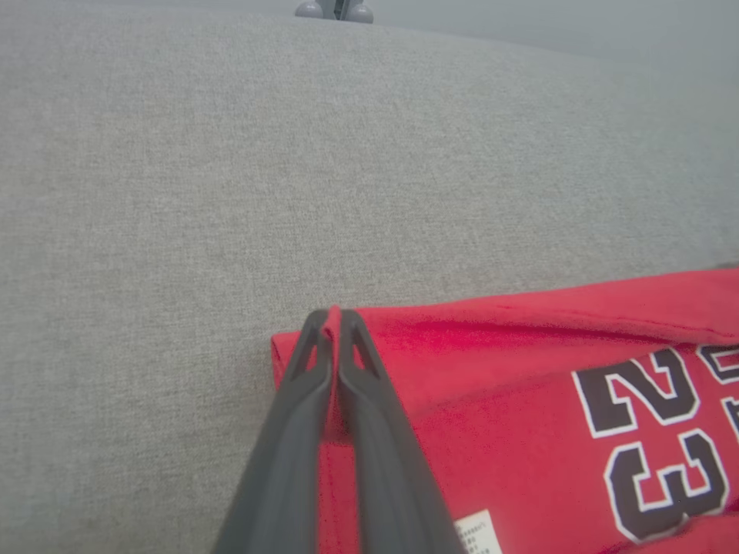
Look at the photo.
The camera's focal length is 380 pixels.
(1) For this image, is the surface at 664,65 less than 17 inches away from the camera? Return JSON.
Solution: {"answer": false}
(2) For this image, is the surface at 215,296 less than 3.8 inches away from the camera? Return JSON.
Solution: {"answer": false}
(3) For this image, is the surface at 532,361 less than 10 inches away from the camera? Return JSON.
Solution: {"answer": true}
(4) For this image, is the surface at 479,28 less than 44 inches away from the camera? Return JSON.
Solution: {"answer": true}
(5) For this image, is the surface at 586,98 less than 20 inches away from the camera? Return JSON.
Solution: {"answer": true}
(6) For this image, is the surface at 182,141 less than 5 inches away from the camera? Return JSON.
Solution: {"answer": false}
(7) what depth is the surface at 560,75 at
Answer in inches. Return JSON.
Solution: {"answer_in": 13.9}
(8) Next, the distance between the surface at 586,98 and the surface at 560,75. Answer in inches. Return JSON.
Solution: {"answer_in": 1.4}
